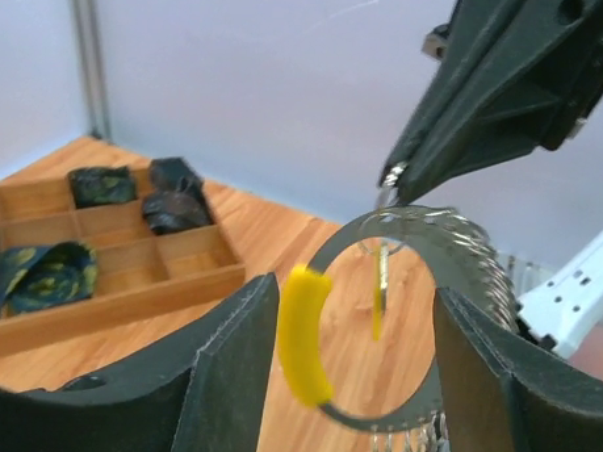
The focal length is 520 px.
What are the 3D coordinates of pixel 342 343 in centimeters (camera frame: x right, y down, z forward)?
(5.1, 14.5, 63.1)

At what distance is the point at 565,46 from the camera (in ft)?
0.585

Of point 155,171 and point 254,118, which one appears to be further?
point 254,118

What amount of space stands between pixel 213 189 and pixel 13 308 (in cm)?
36.2

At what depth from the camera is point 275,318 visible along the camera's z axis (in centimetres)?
15.4

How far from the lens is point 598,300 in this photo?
442 mm

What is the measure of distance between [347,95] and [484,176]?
24.0 cm

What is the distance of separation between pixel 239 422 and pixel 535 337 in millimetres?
427

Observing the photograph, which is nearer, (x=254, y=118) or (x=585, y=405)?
(x=585, y=405)

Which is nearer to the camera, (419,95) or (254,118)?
(419,95)

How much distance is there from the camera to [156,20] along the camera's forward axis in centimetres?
83.1

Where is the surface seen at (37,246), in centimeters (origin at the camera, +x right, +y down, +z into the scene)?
(-29.2, 2.3, 60.0)

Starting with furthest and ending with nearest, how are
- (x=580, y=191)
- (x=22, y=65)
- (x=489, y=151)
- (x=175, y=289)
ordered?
(x=22, y=65) > (x=580, y=191) > (x=175, y=289) > (x=489, y=151)

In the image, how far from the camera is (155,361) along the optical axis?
8.7 centimetres

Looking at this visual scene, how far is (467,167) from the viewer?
7.43 inches

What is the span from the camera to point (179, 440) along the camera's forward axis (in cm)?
7.4

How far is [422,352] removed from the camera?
63.2 centimetres

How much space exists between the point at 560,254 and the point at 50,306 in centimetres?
70.3

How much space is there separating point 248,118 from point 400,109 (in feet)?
0.844

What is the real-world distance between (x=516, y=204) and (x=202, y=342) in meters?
0.743

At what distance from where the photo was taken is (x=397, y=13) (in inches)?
26.75

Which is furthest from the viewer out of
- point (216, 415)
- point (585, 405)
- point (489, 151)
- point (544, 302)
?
point (544, 302)

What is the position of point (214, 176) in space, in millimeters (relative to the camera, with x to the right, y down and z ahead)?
(-156, -89, 957)
